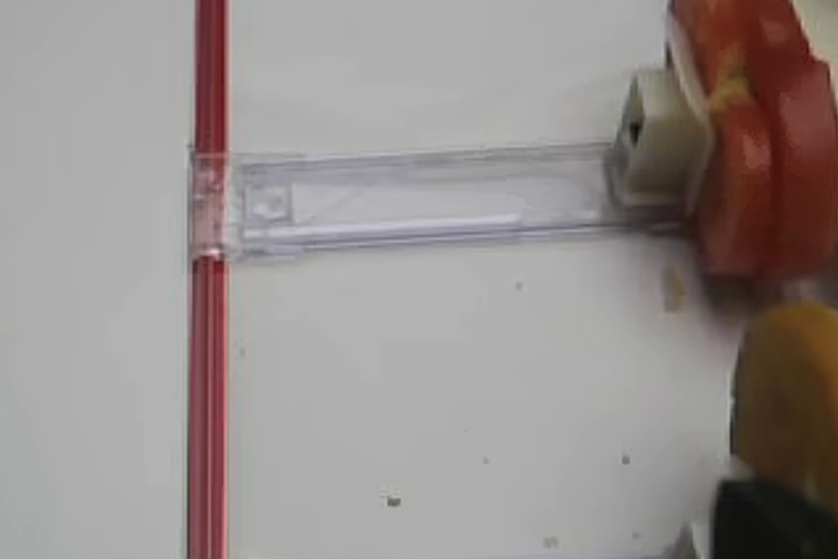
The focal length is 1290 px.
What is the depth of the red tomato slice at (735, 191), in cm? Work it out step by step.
Actual span: about 4.6 cm
Edge pixels: (735, 104), (735, 275)
Span in pixels = 275 - 104 = 171 px
Depth = focal length * actual span / span in pixels = 1290 * 4.6 / 171 = 34.7 cm
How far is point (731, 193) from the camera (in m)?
0.343
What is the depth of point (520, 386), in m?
0.370
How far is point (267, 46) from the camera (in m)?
0.450
